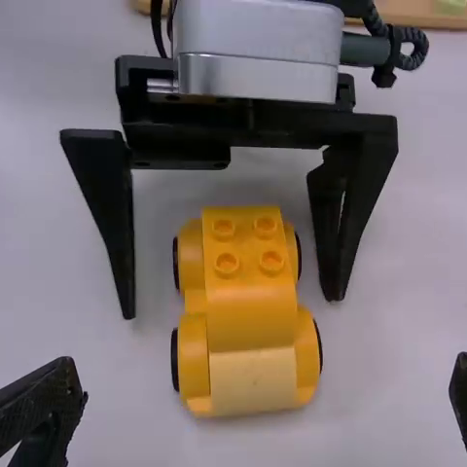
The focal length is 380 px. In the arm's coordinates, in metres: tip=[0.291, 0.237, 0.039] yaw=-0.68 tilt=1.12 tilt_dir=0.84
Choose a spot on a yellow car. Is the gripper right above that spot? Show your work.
Yellow car: at (249, 320)
Spot straight below the gripper: (249, 440)
Gap right in the image ≈ -0.003 m
Gap up in the image ≈ 0.031 m
Image right, in the arm's axes = (cos(yaw), sin(yaw)) = (cos(-0.68), sin(-0.68)) = (0.778, -0.629)
Image up, in the arm's axes = (-sin(yaw), cos(yaw)) = (0.629, 0.778)
Move = gap right × image right + gap up × image up = -0.003 × (0.778, -0.629) + 0.031 × (0.629, 0.778) = (0.017, 0.026) m
Goal = tip + move = (0.291, 0.237) + (0.017, 0.026) = (0.308, 0.263) m
Length of the move = √(0.017² + 0.026²) = 0.031 m
Lined up (within 0.02 m)? 0.031 ≥ 0.02, so no
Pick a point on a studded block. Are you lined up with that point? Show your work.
Studded block: at (226, 262)
Spot straight below the gripper: (249, 440)
Gap right in the image ≈ -0.013 m
Gap up in the image ≈ 0.054 m
Image right, in the arm's axes = (cos(yaw), sin(yaw)) = (cos(-0.68), sin(-0.68)) = (0.778, -0.629)
Image up, in the arm's axes = (-sin(yaw), cos(yaw)) = (0.629, 0.778)
Move = gap right × image right + gap up × image up = -0.013 × (0.778, -0.629) + 0.054 × (0.629, 0.778) = (0.024, 0.050) m
Goal = tip + move = (0.291, 0.237) + (0.024, 0.050) = (0.315, 0.287) m
Length of the move = √(0.024² + 0.050²) = 0.055 m
Lined up (within 0.02 m)? 0.055 ≥ 0.02, so no
